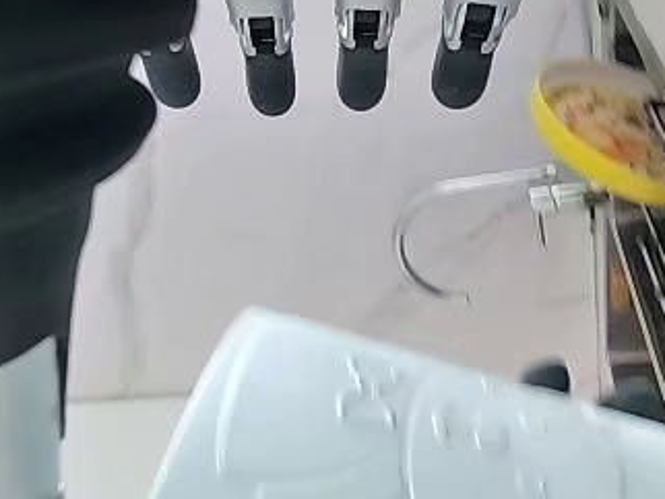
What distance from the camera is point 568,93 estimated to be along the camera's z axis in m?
0.527

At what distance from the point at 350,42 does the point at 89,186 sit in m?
0.117

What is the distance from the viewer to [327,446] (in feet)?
0.313

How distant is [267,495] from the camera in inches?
3.59

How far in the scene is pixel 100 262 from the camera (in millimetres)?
1208

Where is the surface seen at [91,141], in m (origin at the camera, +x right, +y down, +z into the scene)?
(-0.023, -0.010, 0.061)

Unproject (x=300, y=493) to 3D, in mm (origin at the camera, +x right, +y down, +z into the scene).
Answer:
(-5, 33, 92)

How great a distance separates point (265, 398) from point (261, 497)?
0.013m

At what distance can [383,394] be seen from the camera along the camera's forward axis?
0.102 metres

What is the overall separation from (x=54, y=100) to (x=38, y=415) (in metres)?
0.038

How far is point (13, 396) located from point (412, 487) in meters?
0.055

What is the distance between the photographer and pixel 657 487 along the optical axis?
10.6 cm

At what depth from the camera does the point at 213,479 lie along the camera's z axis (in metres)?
0.091

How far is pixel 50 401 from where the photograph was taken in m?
0.076

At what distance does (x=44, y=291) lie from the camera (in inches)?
2.59

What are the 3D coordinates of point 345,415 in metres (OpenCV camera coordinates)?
(0.002, 0.024, 0.099)
